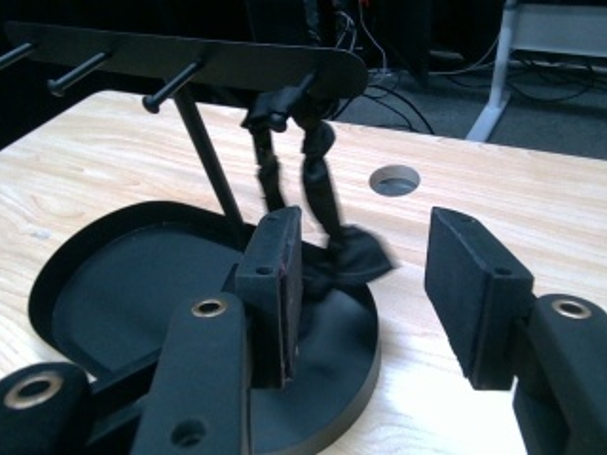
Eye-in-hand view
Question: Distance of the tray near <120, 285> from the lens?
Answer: 367 mm

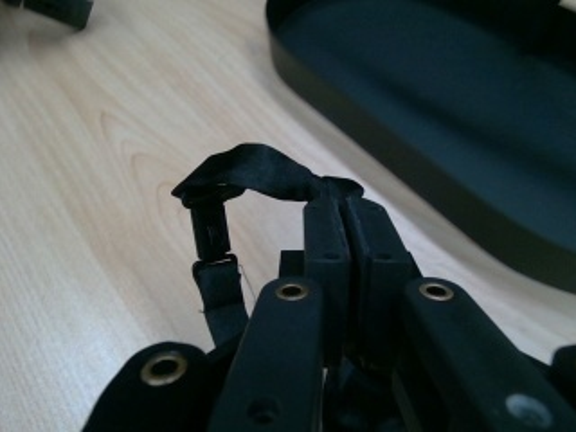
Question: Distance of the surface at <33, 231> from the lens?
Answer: 205 mm

